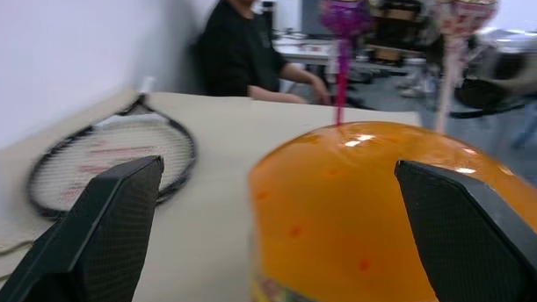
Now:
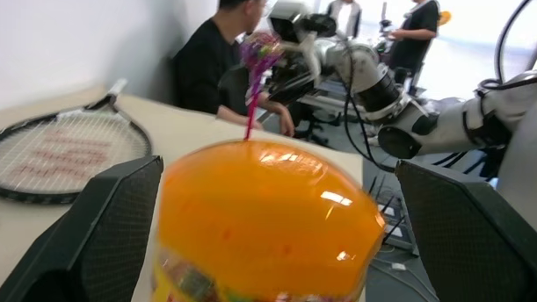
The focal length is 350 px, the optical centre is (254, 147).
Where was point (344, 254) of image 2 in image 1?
hidden
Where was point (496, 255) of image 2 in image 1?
on the gripper
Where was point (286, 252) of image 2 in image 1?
hidden
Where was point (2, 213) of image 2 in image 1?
hidden
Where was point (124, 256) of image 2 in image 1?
on the gripper
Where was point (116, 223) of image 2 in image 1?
on the gripper
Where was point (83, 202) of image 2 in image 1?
on the gripper
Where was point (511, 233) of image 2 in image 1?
on the gripper
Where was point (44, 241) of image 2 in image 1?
on the gripper
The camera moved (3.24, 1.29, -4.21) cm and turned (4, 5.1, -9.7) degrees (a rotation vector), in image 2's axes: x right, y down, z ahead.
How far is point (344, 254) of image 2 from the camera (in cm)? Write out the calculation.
In image 1: hidden, so can't triangulate
Depth by eye ≈ 16.7 cm
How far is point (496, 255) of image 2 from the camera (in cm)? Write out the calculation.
In image 1: it moves with the camera, so can't triangulate
Depth by eye ≈ 6.3 cm
